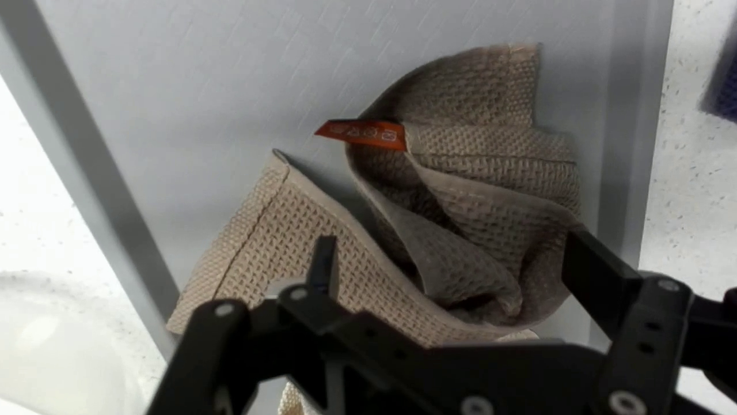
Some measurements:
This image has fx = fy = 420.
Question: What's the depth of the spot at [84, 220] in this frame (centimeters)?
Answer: Its depth is about 21.7cm.

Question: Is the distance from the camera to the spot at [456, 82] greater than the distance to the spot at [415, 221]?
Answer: Yes

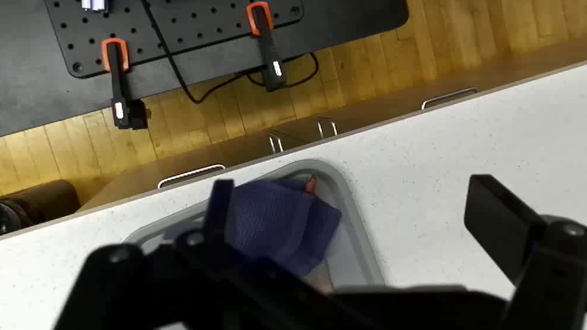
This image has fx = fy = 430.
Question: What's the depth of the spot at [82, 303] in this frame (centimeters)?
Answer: Its depth is about 8.9cm.

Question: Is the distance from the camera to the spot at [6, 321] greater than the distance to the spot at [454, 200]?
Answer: No

